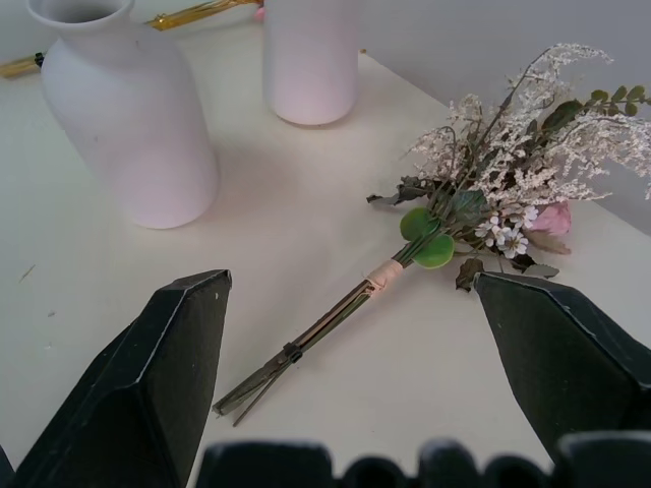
- estimated depth of the spot at (172, 77): 20.6 cm.
- farther object (the spot at (475, 114) | the spot at (326, 164)): The spot at (326, 164).
- the spot at (308, 282) distance from viewpoint: 26.6 cm.
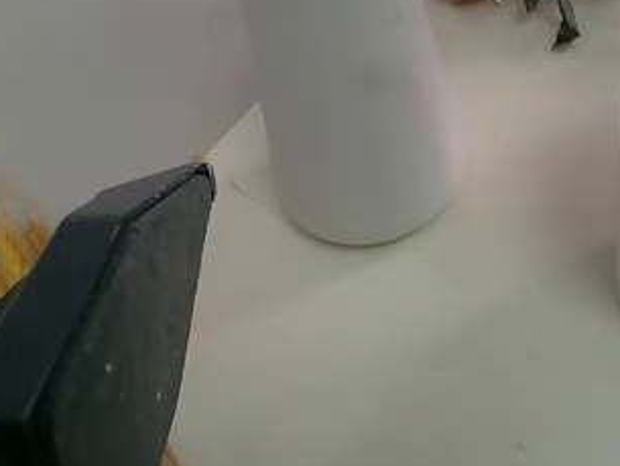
- estimated depth of the spot at (381, 131): 30.1 cm.
- farther object (the spot at (558, 228) | the spot at (590, 387)): The spot at (558, 228).
- the spot at (537, 21) distance from viewpoint: 41.6 cm.
